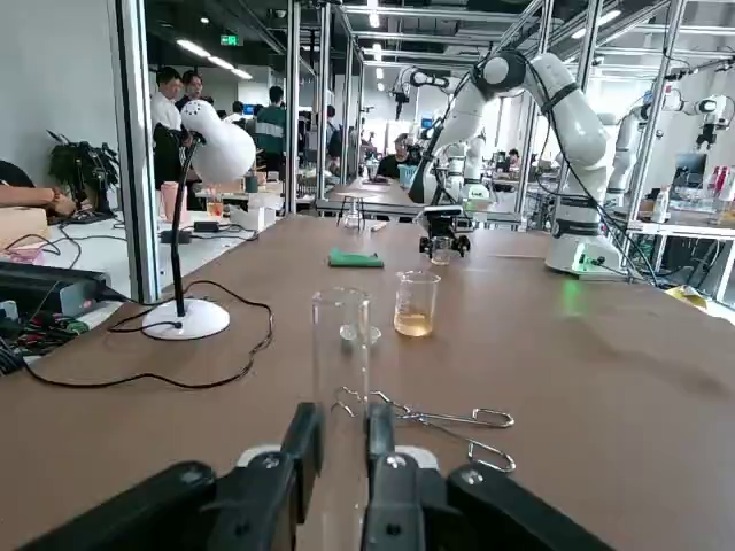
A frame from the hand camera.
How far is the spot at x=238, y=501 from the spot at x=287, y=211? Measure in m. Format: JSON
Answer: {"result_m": 2.010}
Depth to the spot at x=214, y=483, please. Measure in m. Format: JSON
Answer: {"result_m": 0.109}
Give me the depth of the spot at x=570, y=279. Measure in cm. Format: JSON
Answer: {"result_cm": 119.4}
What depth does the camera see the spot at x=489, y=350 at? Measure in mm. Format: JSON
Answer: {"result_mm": 729}
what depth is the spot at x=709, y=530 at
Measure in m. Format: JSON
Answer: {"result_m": 0.390}
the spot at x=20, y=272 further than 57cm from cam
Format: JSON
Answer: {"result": true}
